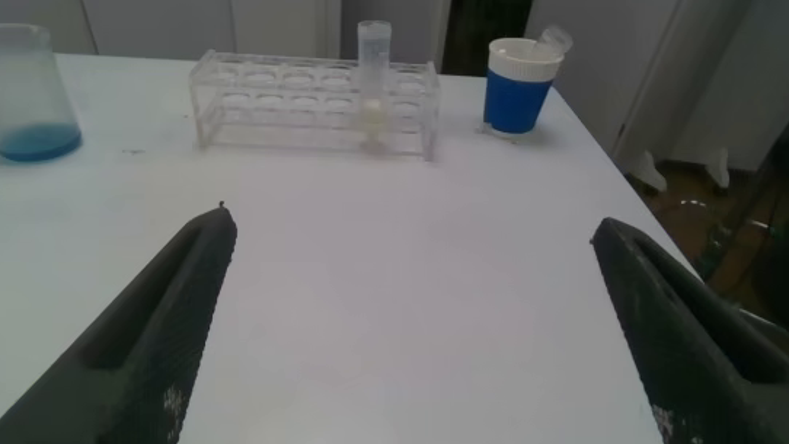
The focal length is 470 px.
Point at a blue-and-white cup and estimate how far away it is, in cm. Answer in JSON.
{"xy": [526, 60], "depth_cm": 47.3}
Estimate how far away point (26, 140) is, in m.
0.426
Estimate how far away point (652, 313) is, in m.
0.093
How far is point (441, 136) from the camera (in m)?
0.529
